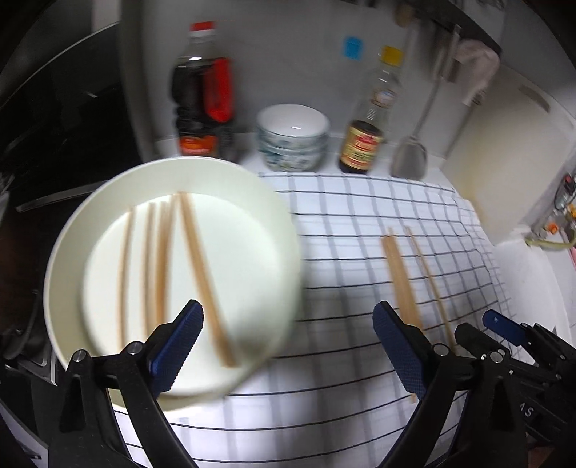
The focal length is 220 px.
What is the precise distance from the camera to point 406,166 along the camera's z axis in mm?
395

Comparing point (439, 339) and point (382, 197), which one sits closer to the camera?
point (439, 339)

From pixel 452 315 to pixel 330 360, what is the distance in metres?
0.210

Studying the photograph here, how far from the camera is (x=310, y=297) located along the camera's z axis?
9.96 inches

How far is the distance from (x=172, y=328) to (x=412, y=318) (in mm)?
277

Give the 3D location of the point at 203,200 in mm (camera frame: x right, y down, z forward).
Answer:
(-117, -46, 290)

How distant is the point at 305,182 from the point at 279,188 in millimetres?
44

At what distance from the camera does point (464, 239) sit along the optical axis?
35.3 centimetres

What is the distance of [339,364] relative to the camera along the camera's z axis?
0.206m

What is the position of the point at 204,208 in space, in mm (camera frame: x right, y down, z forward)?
(-112, -35, 284)

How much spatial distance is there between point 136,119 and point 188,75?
130 mm

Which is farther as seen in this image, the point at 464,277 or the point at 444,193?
the point at 444,193

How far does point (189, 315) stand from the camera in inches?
3.62

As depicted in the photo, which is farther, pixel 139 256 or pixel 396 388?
pixel 139 256

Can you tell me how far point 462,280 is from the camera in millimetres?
293

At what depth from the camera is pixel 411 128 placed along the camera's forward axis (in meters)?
0.426

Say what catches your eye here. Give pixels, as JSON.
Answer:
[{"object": "white bowl", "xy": [81, 230]}]

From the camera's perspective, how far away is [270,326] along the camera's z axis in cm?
20.4
